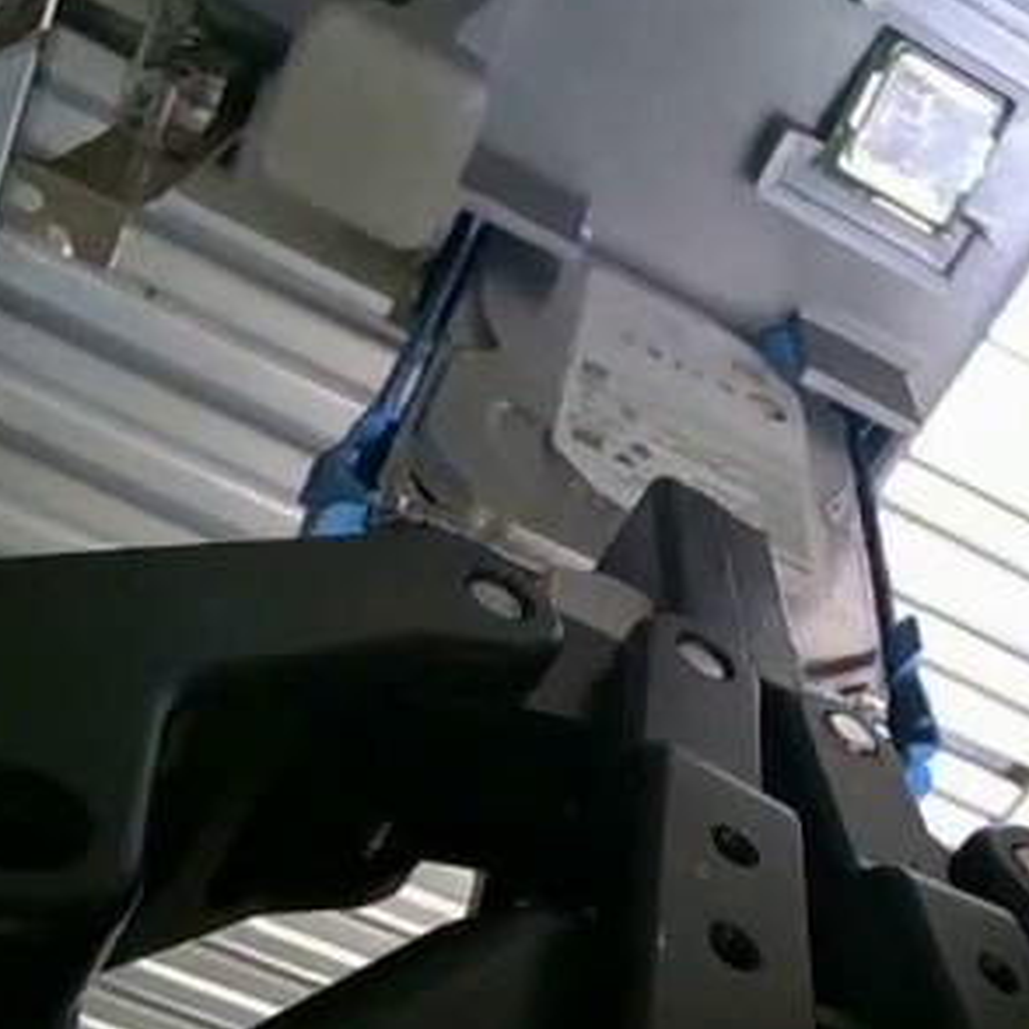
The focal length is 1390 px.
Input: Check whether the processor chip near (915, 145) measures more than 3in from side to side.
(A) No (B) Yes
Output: (A) No
